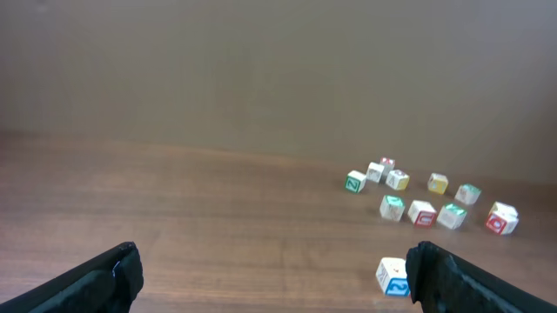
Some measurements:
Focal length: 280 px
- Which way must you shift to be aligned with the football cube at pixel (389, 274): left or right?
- right
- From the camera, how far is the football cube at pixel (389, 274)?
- 326 mm
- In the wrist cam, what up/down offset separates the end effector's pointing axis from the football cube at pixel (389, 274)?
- down: 193 mm
